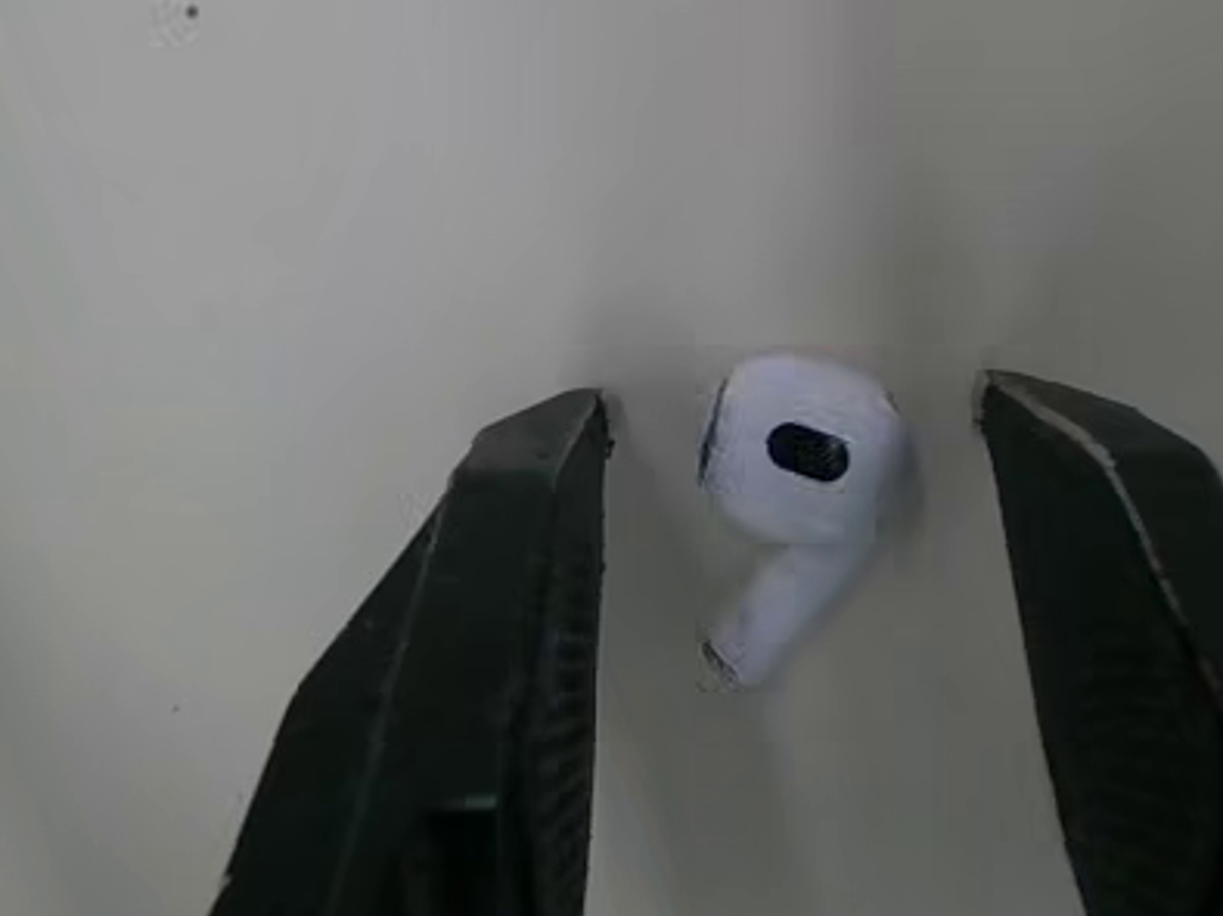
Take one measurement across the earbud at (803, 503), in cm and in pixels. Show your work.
Actual size ≈ 2.4 cm
Opposite edges: (803, 358), (803, 638)
Size in pixels = 638 - 358 = 280 px
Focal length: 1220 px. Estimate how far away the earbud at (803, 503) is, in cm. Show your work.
Distance = focal length × actual size / size in pixels = 1220 × 2.4 / 280 = 10.5 cm
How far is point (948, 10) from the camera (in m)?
0.09
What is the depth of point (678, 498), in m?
0.10
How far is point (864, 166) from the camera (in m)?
0.10
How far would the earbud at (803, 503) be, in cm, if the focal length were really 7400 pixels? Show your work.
Distance = focal length × actual size / size in pixels = 7400 × 2.4 / 280 = 63.4 cm
